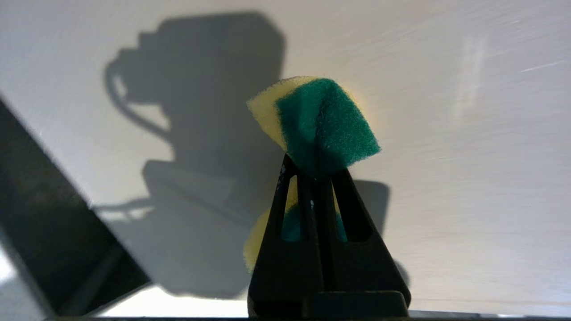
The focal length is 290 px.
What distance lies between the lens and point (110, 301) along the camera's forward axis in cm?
30.7

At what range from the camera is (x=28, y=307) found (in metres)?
0.276

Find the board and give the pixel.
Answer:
(446, 156)

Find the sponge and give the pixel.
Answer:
[321, 120]
